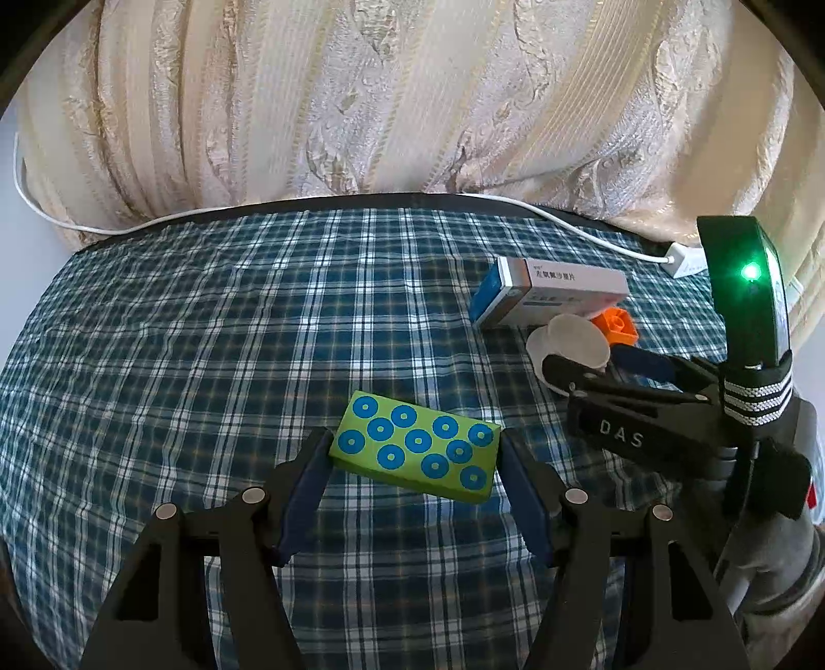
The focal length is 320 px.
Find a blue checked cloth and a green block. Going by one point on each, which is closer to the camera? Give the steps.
Blue checked cloth: at (179, 359), depth ~ 18.3 cm
Green block: at (388, 440), depth ~ 11.2 cm
Compare the depths: 11.2 < 18.3
Answer: green block
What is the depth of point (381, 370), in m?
0.195
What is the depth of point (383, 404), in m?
0.121
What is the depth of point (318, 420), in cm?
16.9
